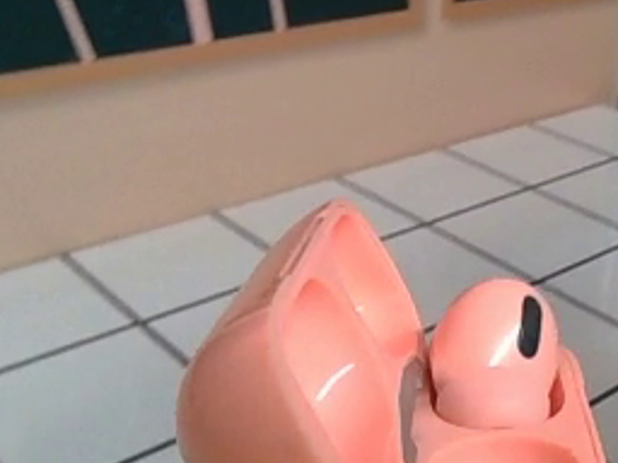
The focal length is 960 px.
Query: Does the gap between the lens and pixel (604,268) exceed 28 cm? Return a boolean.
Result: True
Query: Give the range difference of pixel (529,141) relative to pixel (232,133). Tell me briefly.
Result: Around 12.2 cm deeper.
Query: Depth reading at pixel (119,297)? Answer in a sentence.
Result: It's roughly 54.9 cm from the lens.
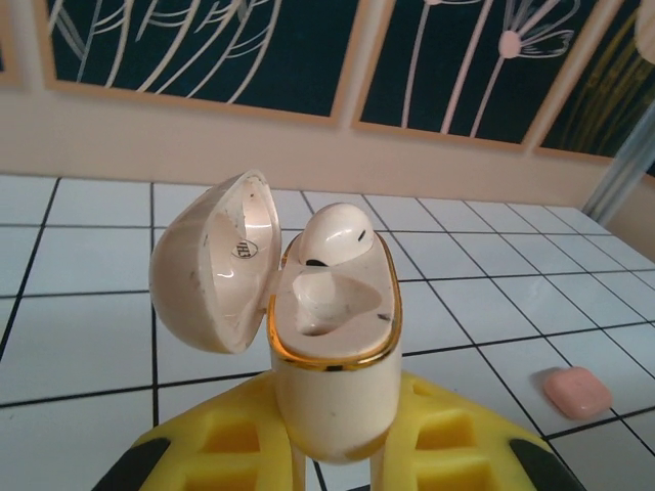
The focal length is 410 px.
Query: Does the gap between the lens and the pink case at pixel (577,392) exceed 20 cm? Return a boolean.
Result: True
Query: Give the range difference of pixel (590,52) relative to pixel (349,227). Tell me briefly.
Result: Around 52.4 cm deeper.
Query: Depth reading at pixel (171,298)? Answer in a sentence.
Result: It's roughly 6.8 cm from the lens.
